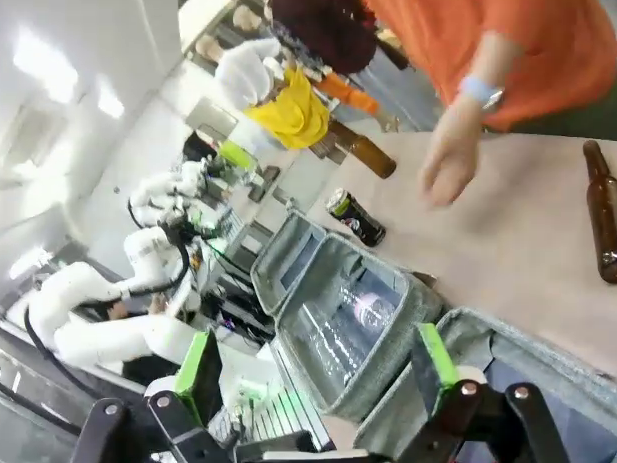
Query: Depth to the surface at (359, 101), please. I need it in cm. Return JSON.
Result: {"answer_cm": 269.0}
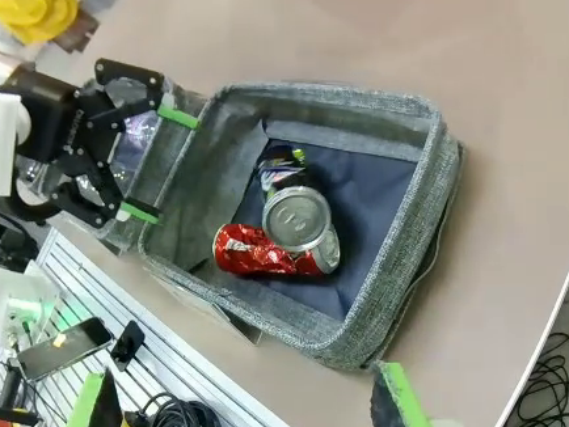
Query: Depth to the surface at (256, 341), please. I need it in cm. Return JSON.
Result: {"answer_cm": 46.6}
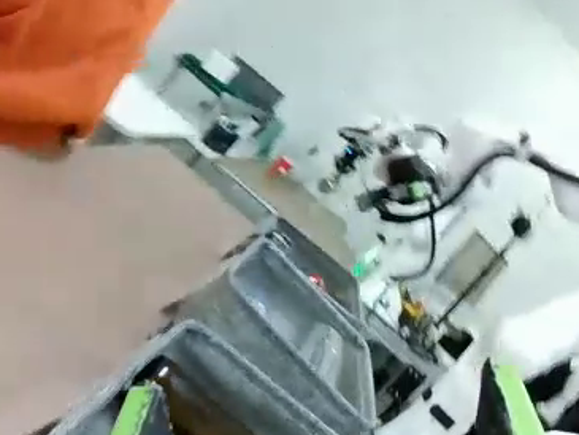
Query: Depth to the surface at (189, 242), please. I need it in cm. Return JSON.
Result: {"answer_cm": 89.5}
